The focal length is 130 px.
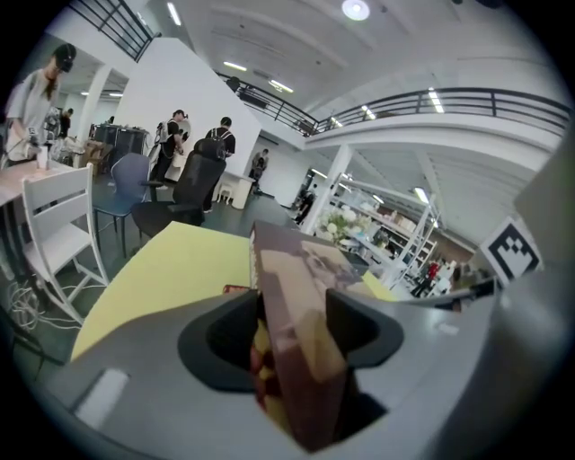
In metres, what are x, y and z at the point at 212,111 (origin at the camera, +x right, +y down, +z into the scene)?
(-1.665, -2.440, 2.196)

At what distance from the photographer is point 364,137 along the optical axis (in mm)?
2178

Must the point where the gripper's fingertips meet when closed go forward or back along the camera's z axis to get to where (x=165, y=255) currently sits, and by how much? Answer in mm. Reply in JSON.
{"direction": "forward", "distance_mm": 197}

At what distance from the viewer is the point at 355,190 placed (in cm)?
230.4

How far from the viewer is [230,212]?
104.16 inches

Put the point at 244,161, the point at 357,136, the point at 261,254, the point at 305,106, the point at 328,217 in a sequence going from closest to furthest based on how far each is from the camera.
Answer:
the point at 261,254
the point at 328,217
the point at 357,136
the point at 244,161
the point at 305,106

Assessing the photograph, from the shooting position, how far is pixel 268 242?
17.2 cm

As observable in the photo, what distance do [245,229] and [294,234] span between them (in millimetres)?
2219

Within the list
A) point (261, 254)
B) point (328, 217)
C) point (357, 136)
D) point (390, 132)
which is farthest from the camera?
point (357, 136)

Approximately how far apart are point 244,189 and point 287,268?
300.0cm

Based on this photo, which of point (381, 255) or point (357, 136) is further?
point (357, 136)

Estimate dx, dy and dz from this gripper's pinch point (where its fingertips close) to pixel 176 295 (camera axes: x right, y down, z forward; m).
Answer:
(-0.264, 0.109, 0.124)

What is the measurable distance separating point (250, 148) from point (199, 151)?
2.18 m

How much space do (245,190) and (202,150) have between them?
6.206 ft

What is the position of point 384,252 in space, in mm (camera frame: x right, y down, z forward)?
(1435, 427, 1779)

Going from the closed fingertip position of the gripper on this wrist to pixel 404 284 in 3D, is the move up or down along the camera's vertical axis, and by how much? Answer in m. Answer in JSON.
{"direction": "down", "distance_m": 2.035}

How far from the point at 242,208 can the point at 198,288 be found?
9.724 ft

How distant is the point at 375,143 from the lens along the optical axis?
197.8 cm

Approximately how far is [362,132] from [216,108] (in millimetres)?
3129

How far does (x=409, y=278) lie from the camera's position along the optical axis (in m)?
4.26

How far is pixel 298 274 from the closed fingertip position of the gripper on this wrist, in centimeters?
3.5

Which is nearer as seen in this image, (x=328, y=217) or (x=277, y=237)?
(x=277, y=237)

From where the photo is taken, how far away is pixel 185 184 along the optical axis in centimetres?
103.5

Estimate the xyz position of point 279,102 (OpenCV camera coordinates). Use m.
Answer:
(-0.343, -4.478, 3.997)

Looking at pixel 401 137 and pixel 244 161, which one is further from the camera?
pixel 244 161

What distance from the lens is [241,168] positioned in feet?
9.79

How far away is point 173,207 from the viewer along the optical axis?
28.09 inches
